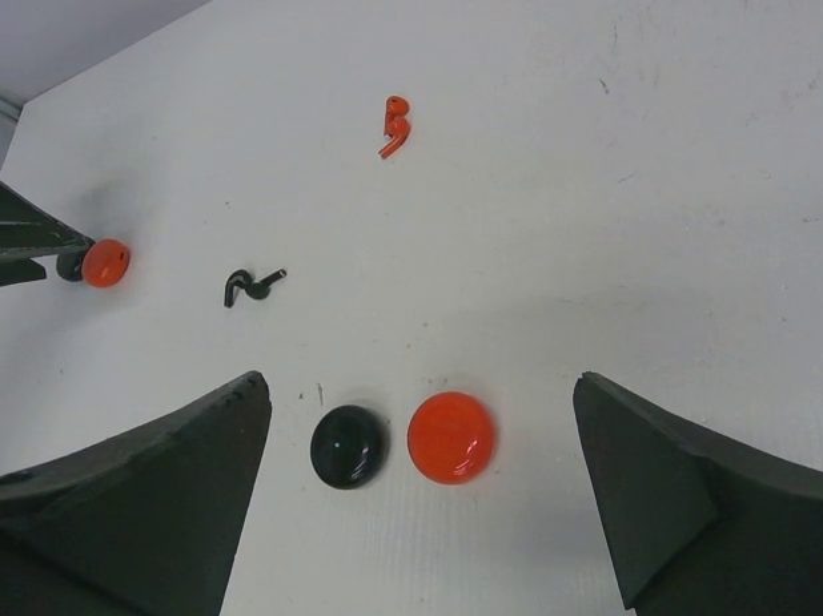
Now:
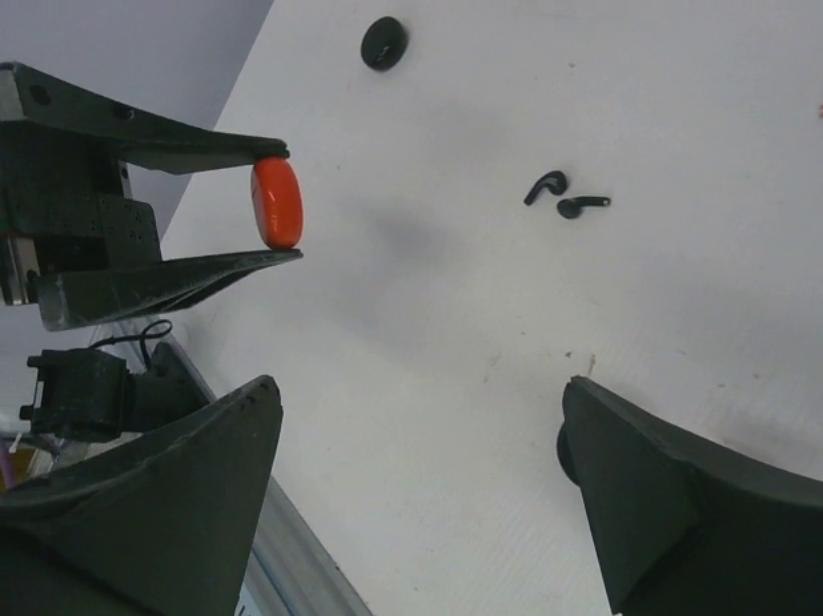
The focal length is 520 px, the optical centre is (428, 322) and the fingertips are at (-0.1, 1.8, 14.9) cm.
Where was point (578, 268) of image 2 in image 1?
[282, 328]
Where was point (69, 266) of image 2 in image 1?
out of view
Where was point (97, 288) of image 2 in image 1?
out of view
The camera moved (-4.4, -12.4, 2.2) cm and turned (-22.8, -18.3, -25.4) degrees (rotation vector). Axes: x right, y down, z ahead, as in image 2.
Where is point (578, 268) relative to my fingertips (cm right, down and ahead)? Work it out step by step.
In image 1: (282, 328)
Lens distortion: small
With the camera's turn undone = (282, 328) rotated by (22.8, 18.3, 25.4) degrees = (503, 88)
Disparity in y = 88 − 268 = -180 px
Pixels from centre = 88 − 322 = -234 px
Depth = (focal length × move down − pixels from centre × move ahead) / disparity = (520 × (-12.4) − (-234) × 2.2) / (-180) = (-6448 − (-514.8)) / (-180) = -5933.2 / (-180) = 33.0 cm
Right of the camera = (x − centre x) × depth / focal length = (578 − 428) × 33.0 / 520 = 9.5 cm
Down from the camera = (y − centre y) × depth / focal length = (268 − 322) × 33.0 / 520 = -3.4 cm
Offset = (right, down, depth) − fingertips = (9.5, -3.4, 33.0) − (-0.1, 1.8, 14.9) = (9.6, -5.2, 18.1) cm
Would the fingertips close on that exact spot? no
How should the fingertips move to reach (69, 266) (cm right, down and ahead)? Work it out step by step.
In image 1: out of view, so can't triangulate
Depth ≈ 22.8 cm
Right of the camera ≈ -15.9 cm
Down from the camera ≈ -2.5 cm
Offset = (right, down, depth) − fingertips = (-15.9, -2.5, 22.8) − (-0.1, 1.8, 14.9) = (-15.8, -4.3, 7.9) cm
Would the fingertips close on that exact spot? no
